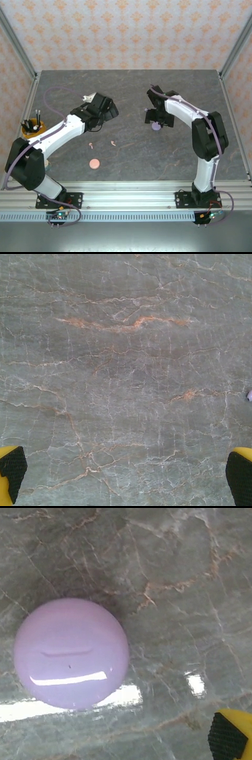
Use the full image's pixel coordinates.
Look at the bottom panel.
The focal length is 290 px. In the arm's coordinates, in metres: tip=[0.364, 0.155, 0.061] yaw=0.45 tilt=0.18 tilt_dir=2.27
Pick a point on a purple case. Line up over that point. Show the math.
Purple case: pixel (71, 653)
Going straight down, the gripper lands at: (88, 687)
Error right in the image ~ -0.007 m
Error up in the image ~ 0.015 m
Image right, in the arm's axes = (cos(yaw), sin(yaw)) = (cos(0.45), sin(0.45)) = (0.900, 0.435)
Image up, in the arm's axes = (-sin(yaw), cos(yaw)) = (-0.435, 0.900)
Move = error right * image right + error up * image up = -0.007 * (0.900, 0.435) + 0.015 * (-0.435, 0.900) = (-0.013, 0.010) m
Target = tip + move = (0.364, 0.155) + (-0.013, 0.010) = (0.351, 0.165) m
Distance to move = sqrt((-0.013)**2 + 0.010**2) = 0.016 m
Already lined up (within 0.02 m)? 0.016 < 0.02, so yes
